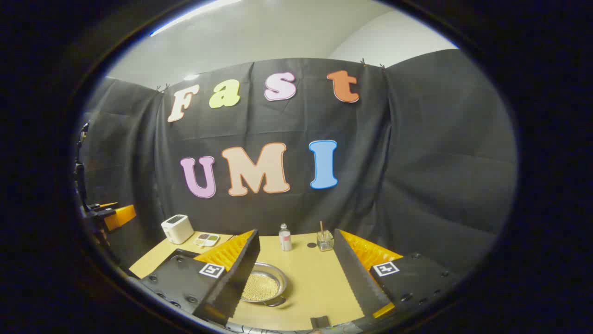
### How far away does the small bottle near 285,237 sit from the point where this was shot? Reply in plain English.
It's about 68.2 centimetres away.

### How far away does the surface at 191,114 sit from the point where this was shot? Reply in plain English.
It's about 70.7 centimetres away.

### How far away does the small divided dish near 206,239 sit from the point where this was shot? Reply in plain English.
It's about 74.6 centimetres away.

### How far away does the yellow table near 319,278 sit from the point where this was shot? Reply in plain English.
It's about 47.4 centimetres away.

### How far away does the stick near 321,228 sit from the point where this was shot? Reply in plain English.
It's about 75.4 centimetres away.

